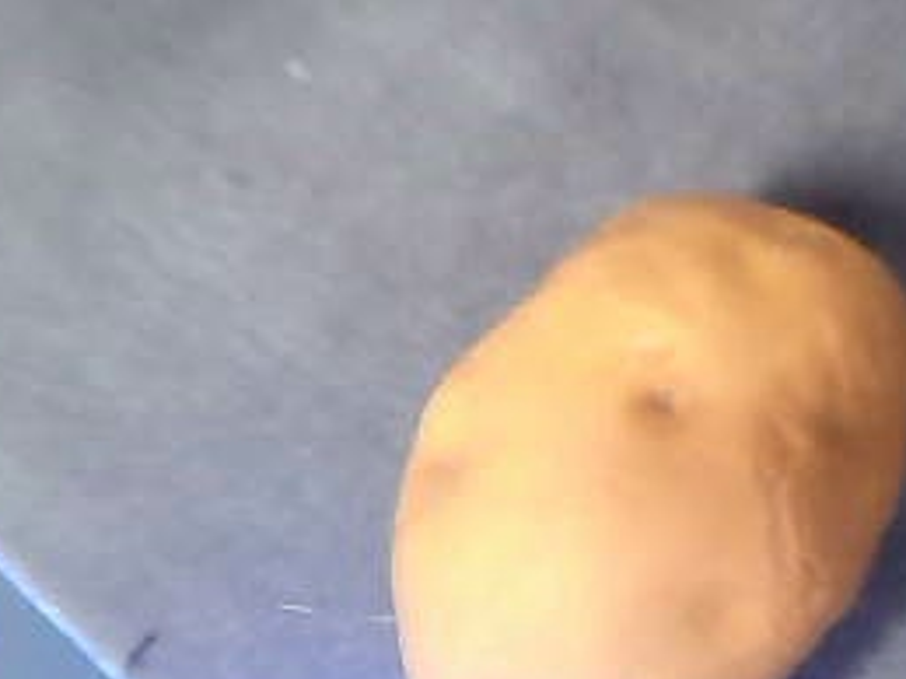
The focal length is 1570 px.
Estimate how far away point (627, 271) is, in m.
0.21
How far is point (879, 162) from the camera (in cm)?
25.0
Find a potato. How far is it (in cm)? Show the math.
Position in the image: (655, 502)
Edge pixels: (478, 341), (814, 647)
Apparent size = √((814 − 478)² + (647 − 341)²) = 454 px
Physical size ≈ 6.1 cm
Distance = focal length × physical size ÷ apparent size = 1570 × 6.1 ÷ 454 = 21.1 cm
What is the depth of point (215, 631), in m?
0.28
